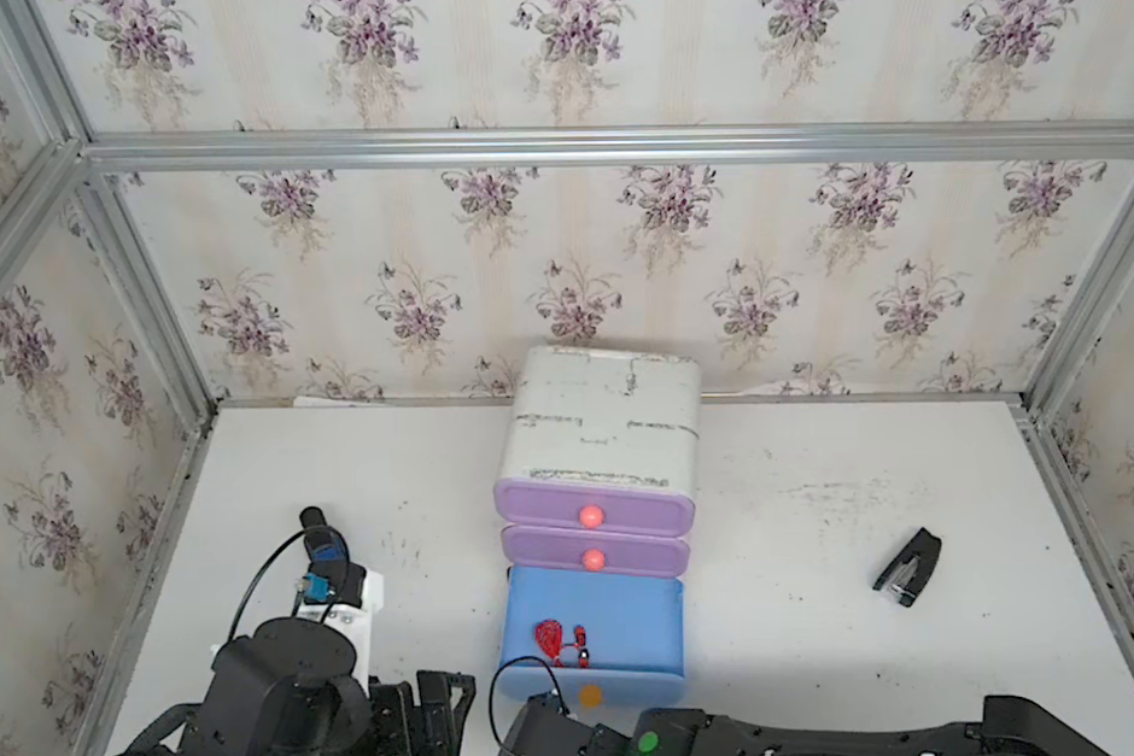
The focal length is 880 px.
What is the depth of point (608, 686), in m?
0.916
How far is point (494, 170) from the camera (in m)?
1.018
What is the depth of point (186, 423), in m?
1.245
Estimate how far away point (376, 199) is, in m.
1.037
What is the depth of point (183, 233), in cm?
106.0
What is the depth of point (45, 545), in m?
0.930
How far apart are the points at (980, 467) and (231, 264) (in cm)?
100.7
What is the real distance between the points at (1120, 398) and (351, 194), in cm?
98.2
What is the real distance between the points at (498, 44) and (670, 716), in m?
0.705
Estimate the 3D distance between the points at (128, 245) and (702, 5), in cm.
70.3
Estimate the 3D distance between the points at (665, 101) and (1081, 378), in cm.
69.0
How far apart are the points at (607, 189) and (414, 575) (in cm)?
51.1
